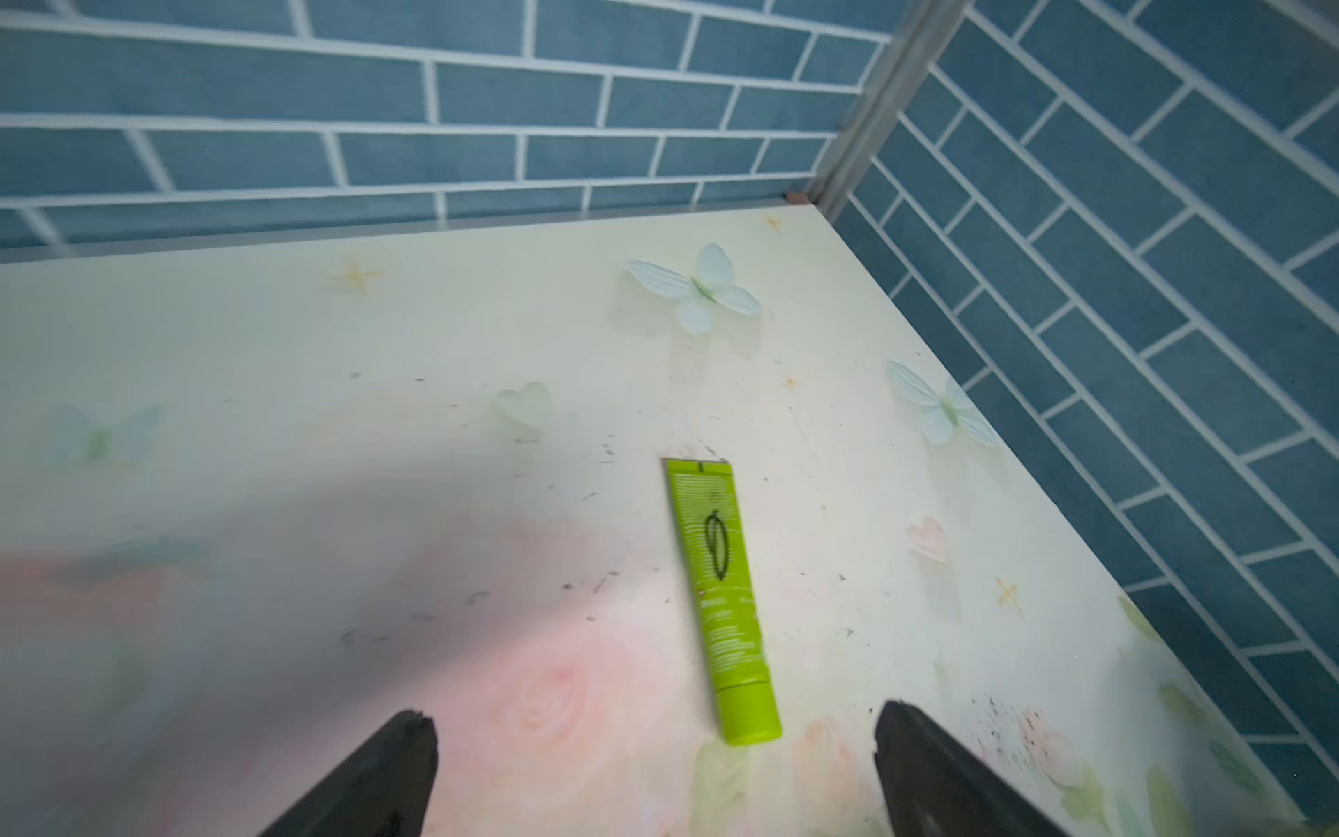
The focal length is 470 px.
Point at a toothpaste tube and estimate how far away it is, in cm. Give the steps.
Location: (717, 601)
Edge pixels: (695, 604), (753, 593)
Size in pixels = sqrt((753 - 695)^2 + (604 - 593)^2) = 59 px
Actual size: about 3.2 cm
Depth = focal length * actual size / size in pixels = 470 * 3.2 / 59 = 25.5 cm
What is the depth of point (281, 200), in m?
0.305
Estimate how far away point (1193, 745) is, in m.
0.325
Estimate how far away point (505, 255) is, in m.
0.342
